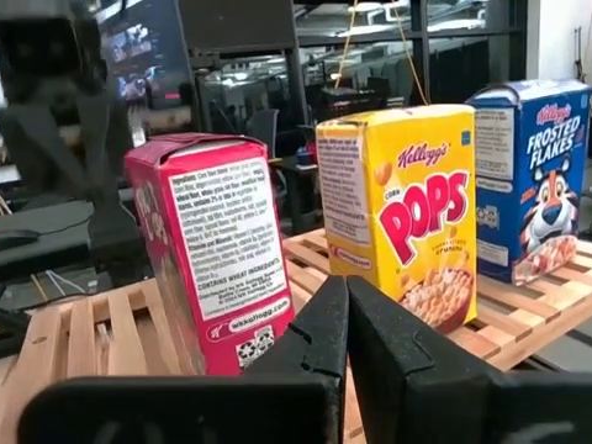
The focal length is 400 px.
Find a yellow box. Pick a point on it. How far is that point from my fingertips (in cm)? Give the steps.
Where the fingertips would meet: at (350, 291), depth ≈ 10.9 cm
Yellow box: at (395, 153), depth ≈ 18.1 cm
Forward = object depth − fingertip depth = 18.1 − 10.9 = 7.2 cm
Right of the fingertips ≈ 2.7 cm
Down from the fingertips ≈ -5.0 cm
Straight-line distance = √(forward² + right² + down²) = √(7.2² + 2.7² + (-5.0)²) = 9.2 cm
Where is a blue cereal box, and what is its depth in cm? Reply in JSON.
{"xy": [532, 111], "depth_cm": 23.0}
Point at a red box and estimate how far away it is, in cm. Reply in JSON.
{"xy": [197, 173], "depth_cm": 14.1}
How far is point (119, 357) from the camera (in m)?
0.247
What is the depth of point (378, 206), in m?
0.181
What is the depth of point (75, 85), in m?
0.273
